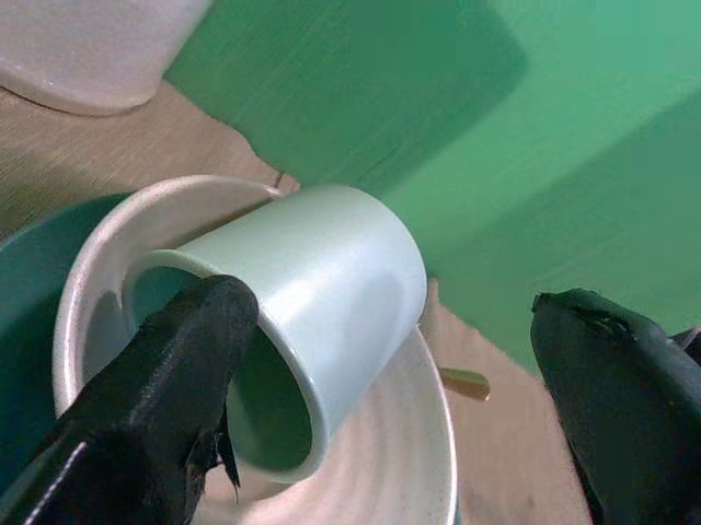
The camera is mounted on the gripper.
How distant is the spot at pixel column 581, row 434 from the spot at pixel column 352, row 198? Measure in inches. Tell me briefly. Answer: It's about 4.9 inches.
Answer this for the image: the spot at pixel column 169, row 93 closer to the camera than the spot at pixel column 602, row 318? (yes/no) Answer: no
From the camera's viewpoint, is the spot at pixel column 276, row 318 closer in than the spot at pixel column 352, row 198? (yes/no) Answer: yes
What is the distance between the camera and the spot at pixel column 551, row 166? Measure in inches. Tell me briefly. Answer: Looks like 13.2 inches.
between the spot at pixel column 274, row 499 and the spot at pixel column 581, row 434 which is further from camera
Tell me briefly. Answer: The spot at pixel column 274, row 499 is farther.
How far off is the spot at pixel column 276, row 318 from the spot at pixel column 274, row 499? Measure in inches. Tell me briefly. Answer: That's roughly 3.9 inches.
